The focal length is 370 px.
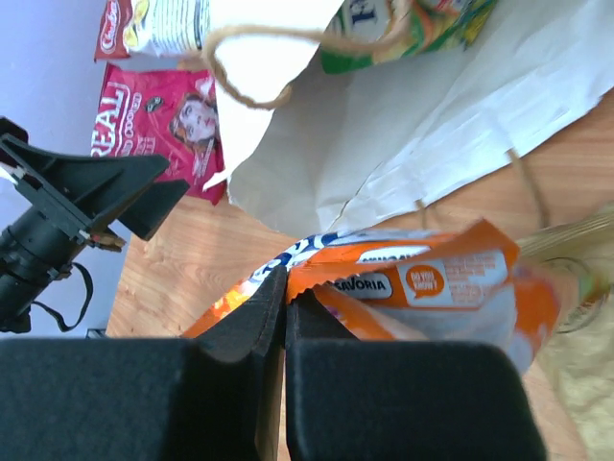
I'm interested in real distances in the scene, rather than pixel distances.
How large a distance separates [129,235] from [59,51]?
315mm

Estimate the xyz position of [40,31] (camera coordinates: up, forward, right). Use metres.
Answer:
(0.302, 0.568, -0.405)

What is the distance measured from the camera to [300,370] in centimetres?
3.2

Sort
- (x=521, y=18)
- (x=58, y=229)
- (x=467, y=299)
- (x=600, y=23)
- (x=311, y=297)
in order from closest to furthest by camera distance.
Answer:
(x=311, y=297)
(x=467, y=299)
(x=600, y=23)
(x=521, y=18)
(x=58, y=229)

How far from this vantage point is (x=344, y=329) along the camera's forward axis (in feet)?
0.281

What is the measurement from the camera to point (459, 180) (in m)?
0.290

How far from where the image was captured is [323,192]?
383mm

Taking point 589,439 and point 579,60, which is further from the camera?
point 579,60

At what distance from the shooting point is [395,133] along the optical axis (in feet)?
1.119

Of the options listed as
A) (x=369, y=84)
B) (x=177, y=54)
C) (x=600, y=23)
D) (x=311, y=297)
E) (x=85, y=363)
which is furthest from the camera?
(x=177, y=54)

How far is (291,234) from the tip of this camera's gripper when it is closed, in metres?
0.191

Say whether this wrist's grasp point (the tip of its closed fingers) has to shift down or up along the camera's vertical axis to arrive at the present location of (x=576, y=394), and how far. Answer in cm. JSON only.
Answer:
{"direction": "down", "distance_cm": 7.5}

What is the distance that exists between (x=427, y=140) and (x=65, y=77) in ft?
1.949

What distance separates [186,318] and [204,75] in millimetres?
330

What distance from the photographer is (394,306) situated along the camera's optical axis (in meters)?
0.126

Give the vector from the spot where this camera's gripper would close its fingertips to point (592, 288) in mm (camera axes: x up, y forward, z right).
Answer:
(-14, 57, 167)

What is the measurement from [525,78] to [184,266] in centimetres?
44.7

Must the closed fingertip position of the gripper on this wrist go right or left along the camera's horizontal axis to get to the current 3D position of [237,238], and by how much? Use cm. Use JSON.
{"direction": "left", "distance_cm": 7.6}

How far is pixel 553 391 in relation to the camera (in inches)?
9.12

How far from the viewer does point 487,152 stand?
0.278m

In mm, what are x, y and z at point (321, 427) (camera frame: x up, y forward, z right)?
(-16, 29, 1)

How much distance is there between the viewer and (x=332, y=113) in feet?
1.302

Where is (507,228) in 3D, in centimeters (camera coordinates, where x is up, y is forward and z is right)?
(0.0, 26.6, 14.6)

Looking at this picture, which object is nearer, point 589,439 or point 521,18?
point 589,439

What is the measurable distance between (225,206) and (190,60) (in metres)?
0.207

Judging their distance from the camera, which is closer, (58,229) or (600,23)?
(600,23)

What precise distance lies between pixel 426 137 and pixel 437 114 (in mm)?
21
